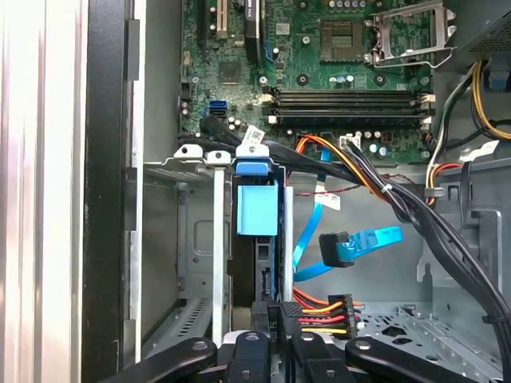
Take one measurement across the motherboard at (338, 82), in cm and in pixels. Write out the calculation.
Physical size ≈ 24.0 cm
Edge pixels: (181, 82), (430, 82)
Size in pixels = 430 - 181 = 249 px
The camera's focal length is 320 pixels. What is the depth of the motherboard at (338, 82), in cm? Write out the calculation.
Distance from the camera = focal length * physical size / size in pixels = 320 * 24.0 / 249 = 30.8 cm
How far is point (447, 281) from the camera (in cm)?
25.8
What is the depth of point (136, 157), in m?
0.159
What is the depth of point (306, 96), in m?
0.301
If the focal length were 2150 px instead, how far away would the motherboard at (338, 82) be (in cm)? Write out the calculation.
Distance from the camera = focal length * physical size / size in pixels = 2150 * 24.0 / 249 = 207.2 cm
